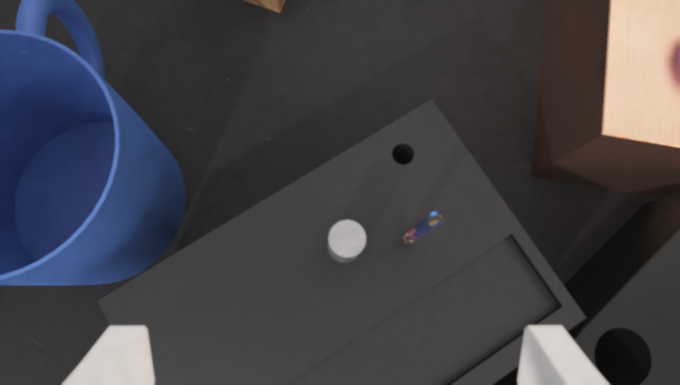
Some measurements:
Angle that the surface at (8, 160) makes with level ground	88°
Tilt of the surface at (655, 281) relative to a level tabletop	0°
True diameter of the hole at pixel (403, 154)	0.01 meters
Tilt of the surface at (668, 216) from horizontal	90°
